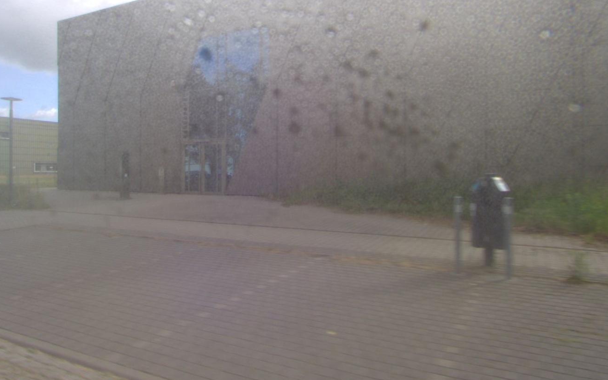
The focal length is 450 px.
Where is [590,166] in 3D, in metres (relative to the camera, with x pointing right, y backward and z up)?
(8.87, -15.18, 0.72)

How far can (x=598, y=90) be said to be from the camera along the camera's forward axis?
14996 mm

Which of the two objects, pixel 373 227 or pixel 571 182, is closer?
pixel 373 227

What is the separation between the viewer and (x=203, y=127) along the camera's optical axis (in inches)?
1838

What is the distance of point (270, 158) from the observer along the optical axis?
20.0 m

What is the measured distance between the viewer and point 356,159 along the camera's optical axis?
1836 cm

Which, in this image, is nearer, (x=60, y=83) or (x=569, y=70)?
(x=569, y=70)

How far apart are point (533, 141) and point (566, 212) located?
5683 mm

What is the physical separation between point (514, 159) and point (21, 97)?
18546 mm

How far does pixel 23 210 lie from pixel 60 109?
13.4 m

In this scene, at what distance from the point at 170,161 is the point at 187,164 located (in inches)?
34.7

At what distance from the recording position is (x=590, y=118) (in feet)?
49.6

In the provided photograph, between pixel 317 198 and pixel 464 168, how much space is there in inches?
207

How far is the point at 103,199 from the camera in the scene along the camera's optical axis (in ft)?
62.2

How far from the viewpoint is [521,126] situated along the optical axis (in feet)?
52.2

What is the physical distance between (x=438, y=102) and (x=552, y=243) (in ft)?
28.2

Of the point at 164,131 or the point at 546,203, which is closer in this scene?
the point at 546,203

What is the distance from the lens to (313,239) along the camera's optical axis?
383 inches

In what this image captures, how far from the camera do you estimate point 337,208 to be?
15.3 metres

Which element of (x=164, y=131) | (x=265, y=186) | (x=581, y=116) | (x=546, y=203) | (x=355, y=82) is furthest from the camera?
(x=164, y=131)

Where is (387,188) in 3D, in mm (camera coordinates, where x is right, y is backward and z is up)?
(2663, -15108, 60)

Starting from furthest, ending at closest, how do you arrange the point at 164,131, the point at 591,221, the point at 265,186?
1. the point at 164,131
2. the point at 265,186
3. the point at 591,221

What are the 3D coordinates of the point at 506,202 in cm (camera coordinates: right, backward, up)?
(301, -718, -17)
